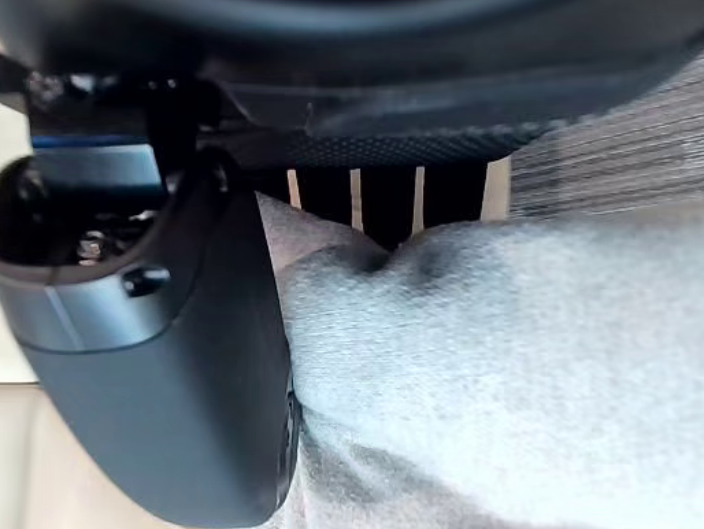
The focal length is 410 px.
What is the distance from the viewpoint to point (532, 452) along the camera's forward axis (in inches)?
3.17

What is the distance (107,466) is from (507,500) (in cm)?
7.7

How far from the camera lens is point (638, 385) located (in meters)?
0.078

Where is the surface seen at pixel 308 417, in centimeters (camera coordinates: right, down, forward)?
(-0.9, 3.4, 9.0)

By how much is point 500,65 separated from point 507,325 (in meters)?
0.048

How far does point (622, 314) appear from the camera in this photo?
79 mm

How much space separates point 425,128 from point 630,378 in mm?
61

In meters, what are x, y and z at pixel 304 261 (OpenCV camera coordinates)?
(-0.010, -0.001, 0.088)

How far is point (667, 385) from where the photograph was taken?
77 millimetres

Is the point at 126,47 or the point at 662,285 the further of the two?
the point at 662,285

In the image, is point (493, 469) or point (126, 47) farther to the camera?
point (493, 469)

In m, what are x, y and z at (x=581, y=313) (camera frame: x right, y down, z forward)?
(0.043, 0.009, 0.080)

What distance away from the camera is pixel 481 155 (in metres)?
0.087

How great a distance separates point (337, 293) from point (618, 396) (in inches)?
2.20

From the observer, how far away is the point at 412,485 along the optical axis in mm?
86

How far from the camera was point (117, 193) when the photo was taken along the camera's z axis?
53mm

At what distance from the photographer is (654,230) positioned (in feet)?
0.260

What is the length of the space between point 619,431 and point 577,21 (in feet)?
0.233

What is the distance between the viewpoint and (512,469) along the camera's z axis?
8.2 centimetres

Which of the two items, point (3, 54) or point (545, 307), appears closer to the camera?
point (3, 54)

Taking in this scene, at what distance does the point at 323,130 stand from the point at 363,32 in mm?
17
